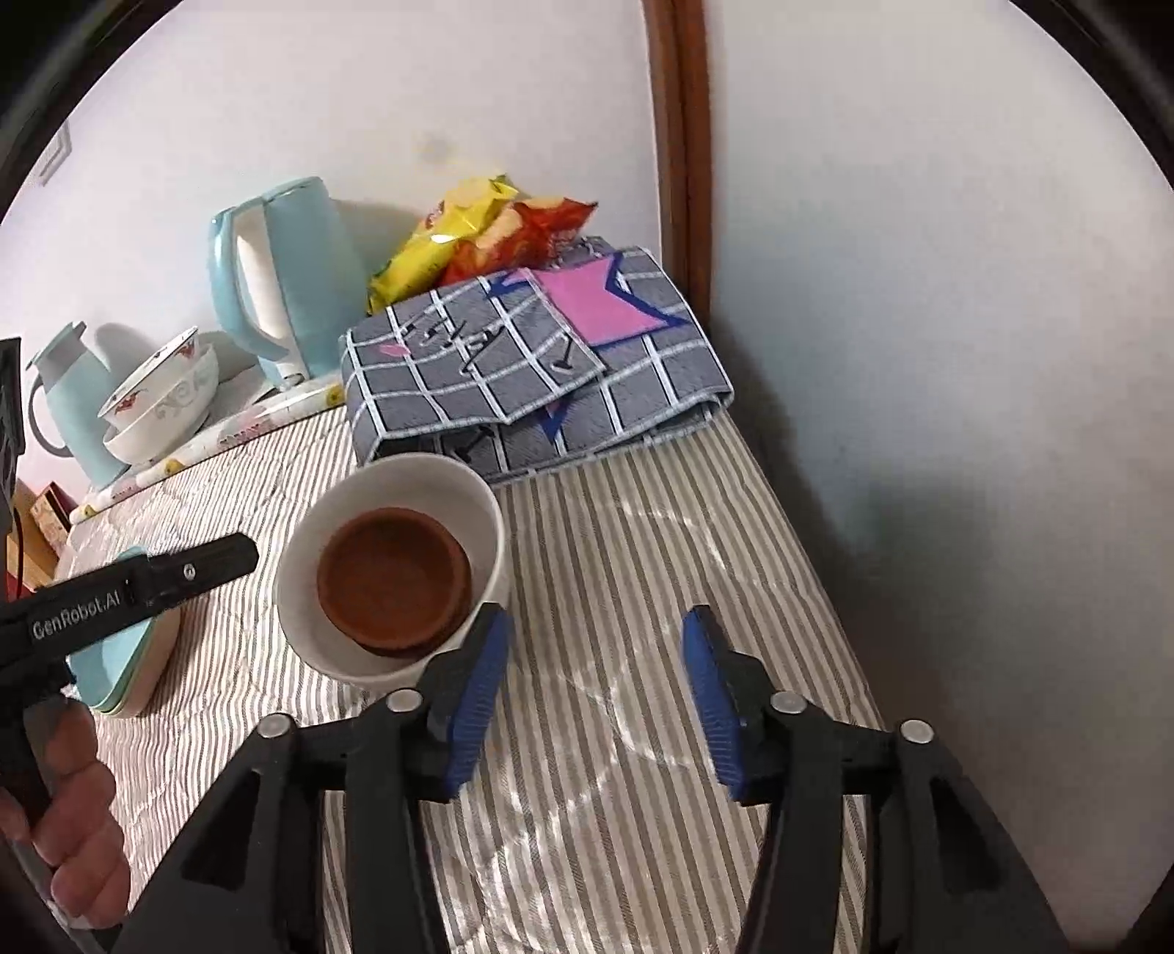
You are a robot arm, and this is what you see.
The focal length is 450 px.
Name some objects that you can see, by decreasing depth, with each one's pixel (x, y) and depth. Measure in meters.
1. yellow snack bag: [469, 208]; 0.342 m
2. red snack bag: [528, 232]; 0.325 m
3. light blue kettle: [288, 278]; 0.300 m
4. gray plaid cloth: [488, 373]; 0.298 m
5. white bowl: [445, 489]; 0.222 m
6. brown bowl: [395, 581]; 0.203 m

